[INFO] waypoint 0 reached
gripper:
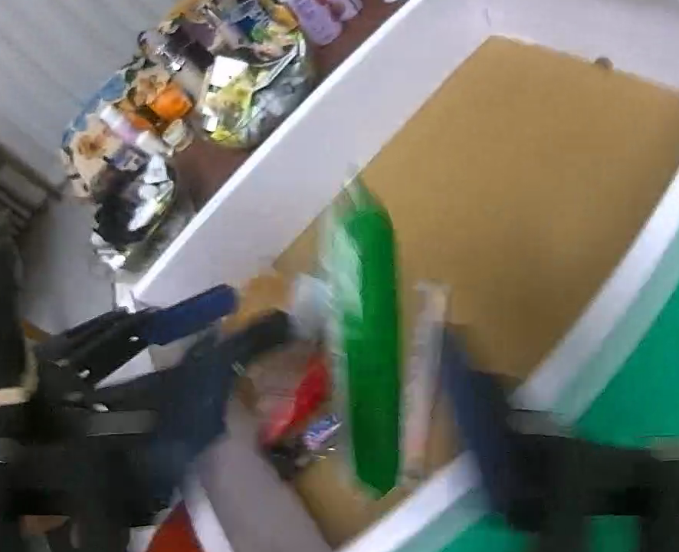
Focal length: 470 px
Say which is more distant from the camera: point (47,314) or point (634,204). point (47,314)
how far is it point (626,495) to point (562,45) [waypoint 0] 17.1 inches
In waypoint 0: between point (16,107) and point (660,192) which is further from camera point (16,107)
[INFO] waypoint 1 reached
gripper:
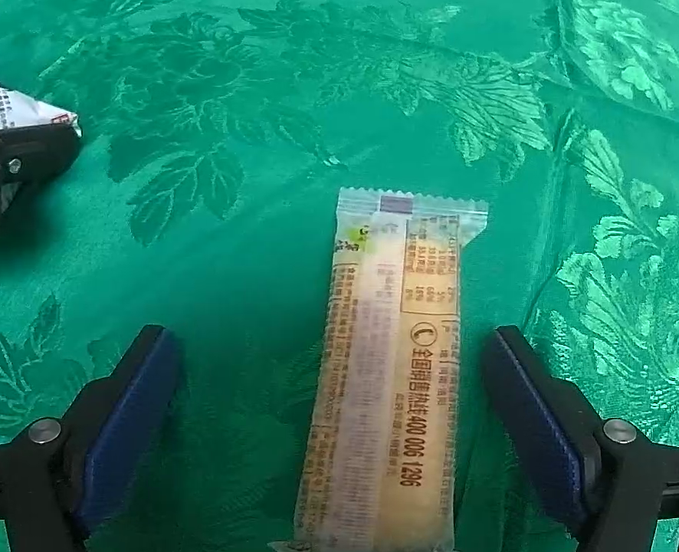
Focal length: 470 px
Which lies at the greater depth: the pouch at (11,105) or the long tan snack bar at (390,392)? the pouch
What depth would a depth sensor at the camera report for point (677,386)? 4.4 inches
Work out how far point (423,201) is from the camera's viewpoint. 5.0 inches
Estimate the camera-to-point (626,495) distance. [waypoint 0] 2.9 inches
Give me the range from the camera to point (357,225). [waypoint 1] 5.0 inches
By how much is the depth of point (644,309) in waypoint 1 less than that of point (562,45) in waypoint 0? 10.1 inches
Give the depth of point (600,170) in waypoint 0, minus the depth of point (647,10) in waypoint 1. 3.6 inches
